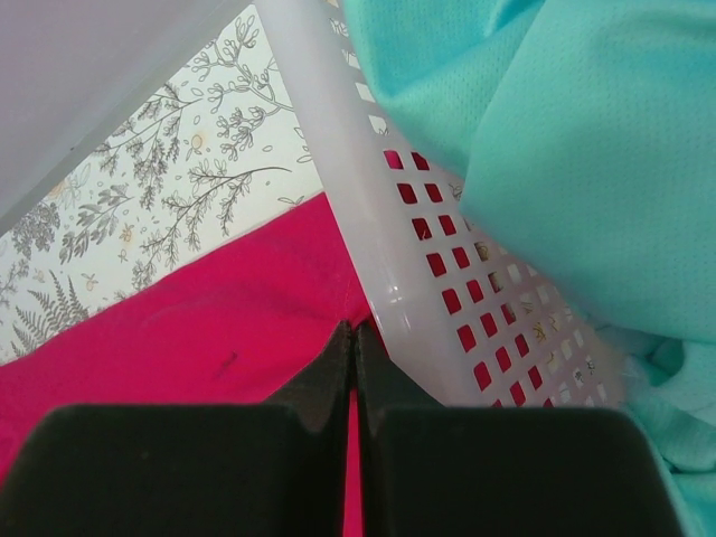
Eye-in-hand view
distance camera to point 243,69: 10.1 inches
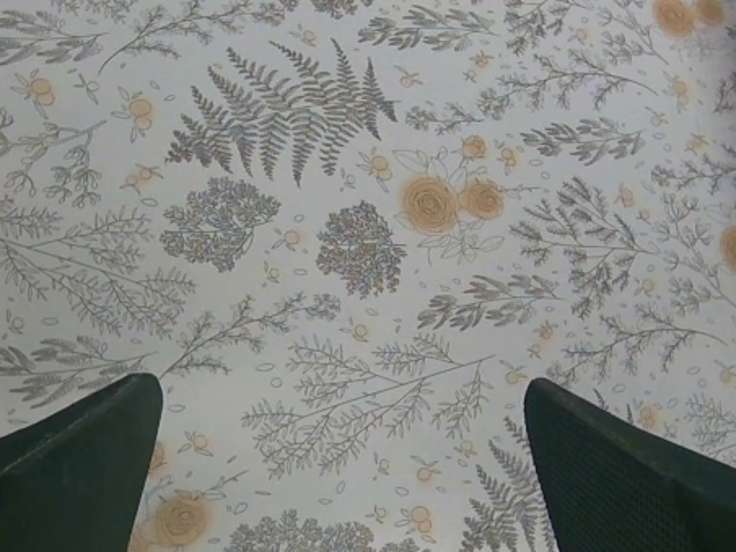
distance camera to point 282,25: 17.2 inches
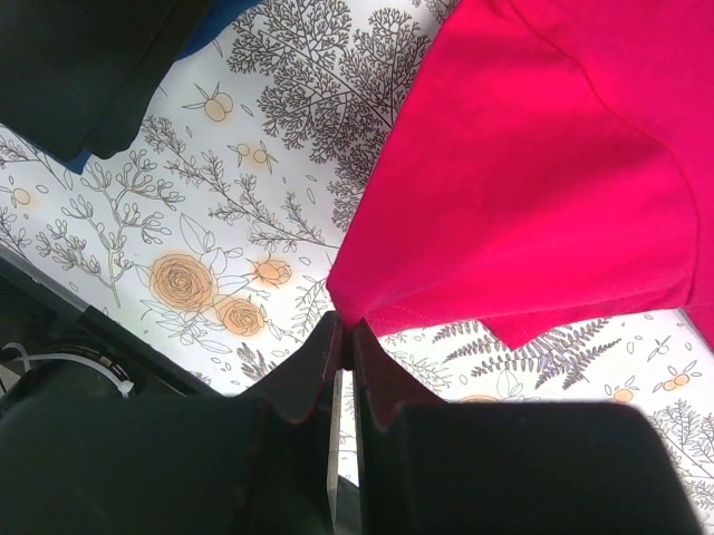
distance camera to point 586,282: 9.2 inches
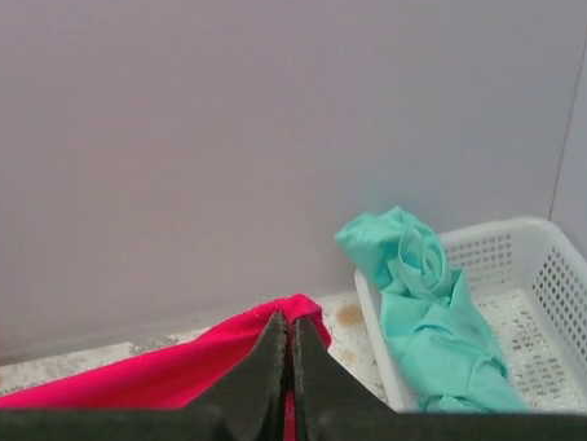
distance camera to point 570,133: 24.1 inches
